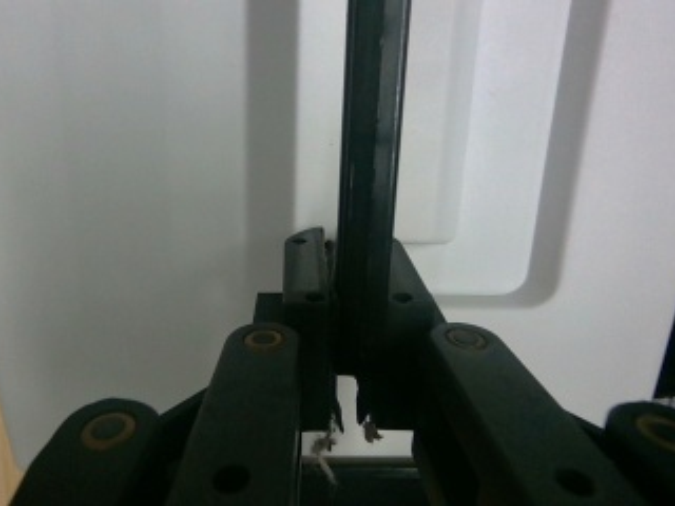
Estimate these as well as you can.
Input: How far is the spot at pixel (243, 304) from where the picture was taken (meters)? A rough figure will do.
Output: The depth is 0.16 meters.
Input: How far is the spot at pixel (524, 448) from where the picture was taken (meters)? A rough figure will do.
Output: The depth is 0.05 meters.
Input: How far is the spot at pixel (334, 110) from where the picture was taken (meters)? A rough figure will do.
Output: The depth is 0.15 meters.
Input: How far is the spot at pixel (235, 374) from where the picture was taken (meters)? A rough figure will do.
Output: The depth is 0.07 meters.
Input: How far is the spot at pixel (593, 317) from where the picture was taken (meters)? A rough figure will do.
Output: The depth is 0.19 meters.
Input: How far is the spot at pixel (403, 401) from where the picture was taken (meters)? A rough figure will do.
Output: The depth is 0.08 meters.
